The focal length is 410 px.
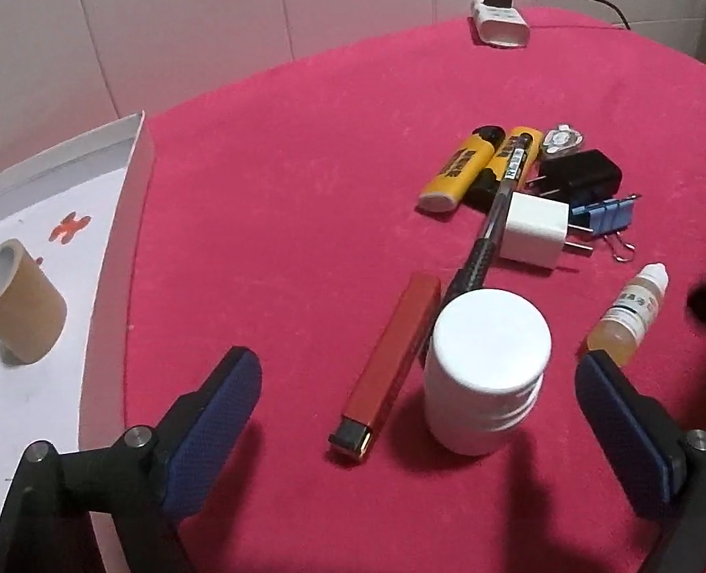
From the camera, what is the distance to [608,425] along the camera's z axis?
0.083 meters

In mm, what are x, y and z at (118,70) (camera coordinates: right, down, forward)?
(-230, -191, 300)

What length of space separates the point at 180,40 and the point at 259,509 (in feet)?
1.247

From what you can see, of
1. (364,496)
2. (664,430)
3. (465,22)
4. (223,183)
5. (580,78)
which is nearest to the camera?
(664,430)

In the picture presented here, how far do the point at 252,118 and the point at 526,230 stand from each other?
0.242 meters

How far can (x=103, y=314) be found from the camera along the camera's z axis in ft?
0.521

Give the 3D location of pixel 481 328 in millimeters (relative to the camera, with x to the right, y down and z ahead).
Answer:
(33, 11, 102)

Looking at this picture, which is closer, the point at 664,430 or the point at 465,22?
the point at 664,430

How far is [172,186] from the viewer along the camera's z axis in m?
0.263

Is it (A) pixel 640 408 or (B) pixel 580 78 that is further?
(B) pixel 580 78

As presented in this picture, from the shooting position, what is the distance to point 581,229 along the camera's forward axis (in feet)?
0.577

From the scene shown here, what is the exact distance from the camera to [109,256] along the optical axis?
175mm

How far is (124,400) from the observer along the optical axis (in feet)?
0.540

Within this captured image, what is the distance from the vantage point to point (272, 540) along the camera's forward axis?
0.406 feet

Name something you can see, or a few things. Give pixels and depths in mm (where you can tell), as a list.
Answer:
- cardboard tape roll (14, 299)
- blue binder clip (606, 214): 176 mm
- red-covered bench (303, 158): 259 mm
- white plug (536, 230): 163 mm
- black adapter (581, 173): 187 mm
- pen (492, 216): 179 mm

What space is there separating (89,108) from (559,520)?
0.452m

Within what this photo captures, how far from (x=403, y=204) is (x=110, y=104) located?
0.310 metres

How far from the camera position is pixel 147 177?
261mm
